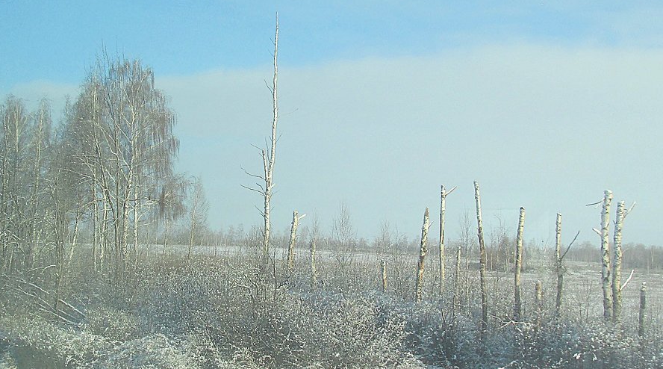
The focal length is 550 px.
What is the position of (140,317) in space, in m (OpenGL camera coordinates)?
(-4.33, -3.03, -12.07)

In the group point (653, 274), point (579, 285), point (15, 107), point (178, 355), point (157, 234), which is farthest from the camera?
point (157, 234)

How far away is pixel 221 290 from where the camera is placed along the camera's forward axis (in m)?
11.9

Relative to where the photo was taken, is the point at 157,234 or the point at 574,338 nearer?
the point at 574,338

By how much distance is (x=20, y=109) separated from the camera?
1990 cm

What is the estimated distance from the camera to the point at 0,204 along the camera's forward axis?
55.9 ft

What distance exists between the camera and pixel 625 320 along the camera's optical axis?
10.4 meters

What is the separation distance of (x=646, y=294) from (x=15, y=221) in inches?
672

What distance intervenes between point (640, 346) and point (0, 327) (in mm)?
12830

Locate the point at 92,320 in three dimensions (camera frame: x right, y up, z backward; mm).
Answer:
(-5472, -3098, -12062)

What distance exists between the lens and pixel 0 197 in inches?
680

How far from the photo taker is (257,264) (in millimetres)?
13899

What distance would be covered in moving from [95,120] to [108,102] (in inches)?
37.3

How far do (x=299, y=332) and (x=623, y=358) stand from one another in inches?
206

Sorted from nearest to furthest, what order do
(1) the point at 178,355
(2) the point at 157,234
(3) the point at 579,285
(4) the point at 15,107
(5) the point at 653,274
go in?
(1) the point at 178,355 → (5) the point at 653,274 → (3) the point at 579,285 → (4) the point at 15,107 → (2) the point at 157,234

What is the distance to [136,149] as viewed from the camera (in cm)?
2091

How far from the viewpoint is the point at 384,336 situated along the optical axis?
402 inches

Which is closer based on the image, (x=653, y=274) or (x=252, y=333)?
(x=252, y=333)

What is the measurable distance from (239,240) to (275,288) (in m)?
12.8

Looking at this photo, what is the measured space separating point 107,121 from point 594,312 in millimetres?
16982

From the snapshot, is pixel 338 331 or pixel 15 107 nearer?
pixel 338 331

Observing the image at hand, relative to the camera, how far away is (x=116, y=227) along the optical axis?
59.8ft

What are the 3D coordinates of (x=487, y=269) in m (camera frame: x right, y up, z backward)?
(5.02, -2.75, -18.15)
